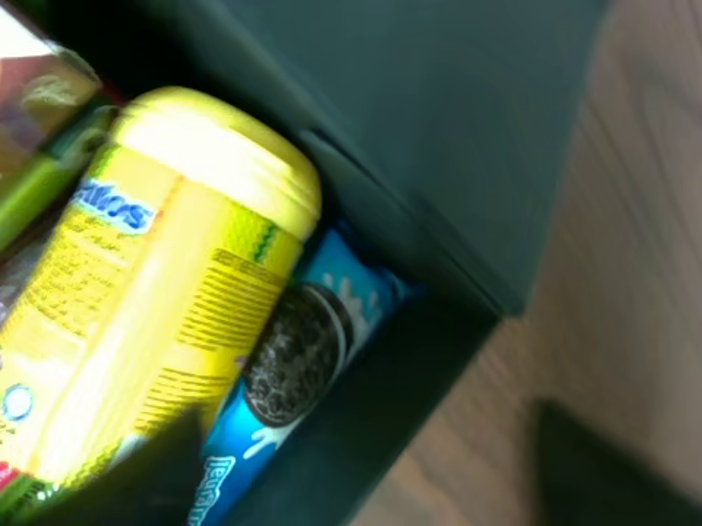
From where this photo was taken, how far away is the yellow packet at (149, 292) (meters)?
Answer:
0.103 m
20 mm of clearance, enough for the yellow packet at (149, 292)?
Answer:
no
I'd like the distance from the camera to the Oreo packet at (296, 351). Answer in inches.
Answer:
5.9 in
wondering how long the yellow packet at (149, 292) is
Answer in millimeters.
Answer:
91 mm
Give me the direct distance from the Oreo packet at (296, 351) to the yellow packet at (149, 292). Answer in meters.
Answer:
0.058 m
